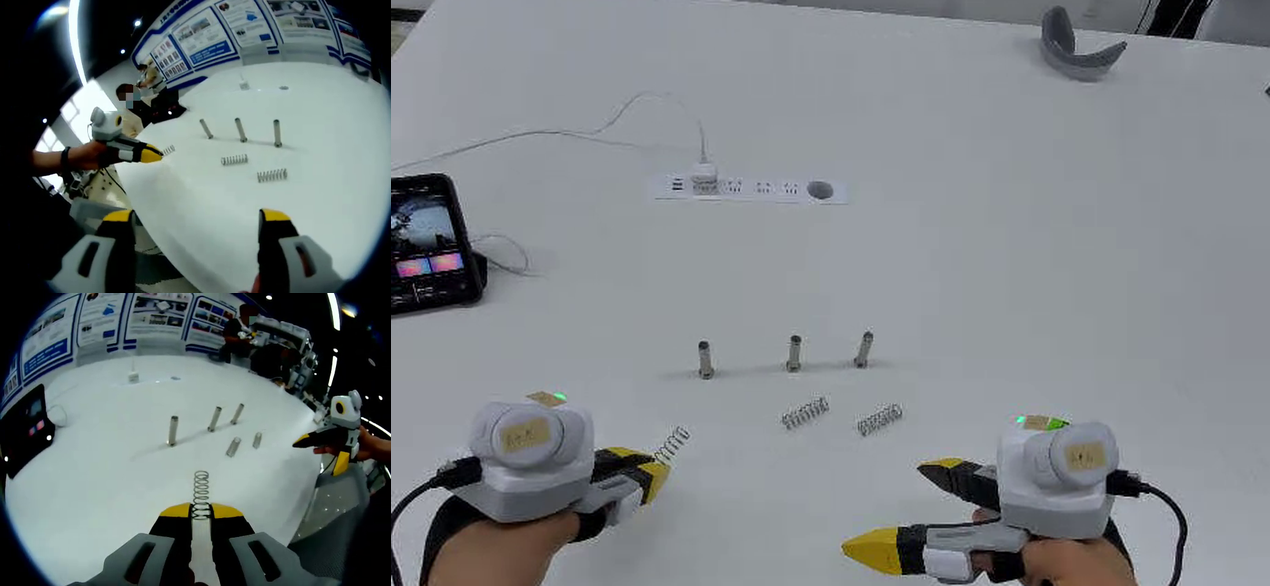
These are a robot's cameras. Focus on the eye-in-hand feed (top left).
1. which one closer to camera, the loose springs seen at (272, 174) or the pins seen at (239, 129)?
the loose springs
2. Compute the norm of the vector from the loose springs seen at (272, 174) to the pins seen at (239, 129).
11.7 centimetres
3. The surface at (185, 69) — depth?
262.8 centimetres
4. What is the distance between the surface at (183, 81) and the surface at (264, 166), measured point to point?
337.8 centimetres
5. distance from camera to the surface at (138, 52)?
285.1 centimetres
